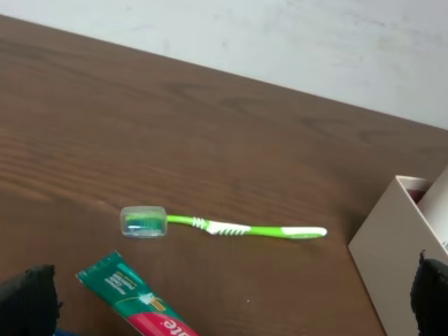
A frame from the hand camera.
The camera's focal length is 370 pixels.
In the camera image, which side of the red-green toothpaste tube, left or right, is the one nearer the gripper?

right

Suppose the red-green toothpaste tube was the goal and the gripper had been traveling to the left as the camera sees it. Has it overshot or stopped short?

stopped short

